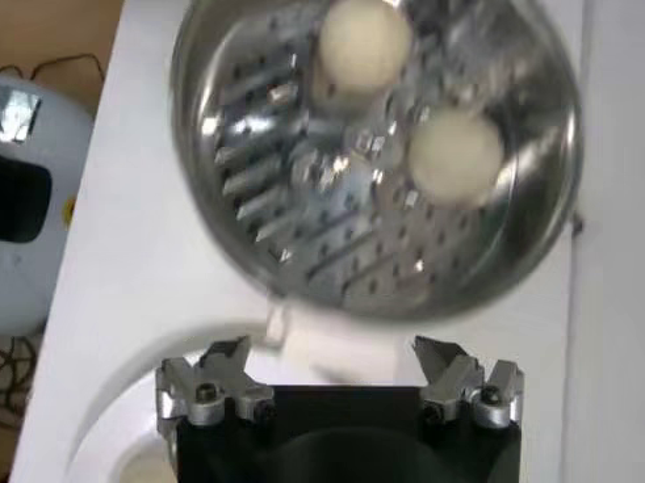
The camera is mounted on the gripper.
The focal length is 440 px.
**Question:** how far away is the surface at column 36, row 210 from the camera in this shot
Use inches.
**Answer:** Around 34.5 in

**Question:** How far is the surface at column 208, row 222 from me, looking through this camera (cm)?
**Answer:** Around 26.8 cm

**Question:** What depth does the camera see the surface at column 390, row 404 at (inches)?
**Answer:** Around 6.1 in

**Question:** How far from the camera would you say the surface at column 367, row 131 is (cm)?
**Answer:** Around 36.2 cm

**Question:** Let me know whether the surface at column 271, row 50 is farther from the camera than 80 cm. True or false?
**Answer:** False

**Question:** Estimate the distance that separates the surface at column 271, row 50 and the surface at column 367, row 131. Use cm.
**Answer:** Around 10.4 cm

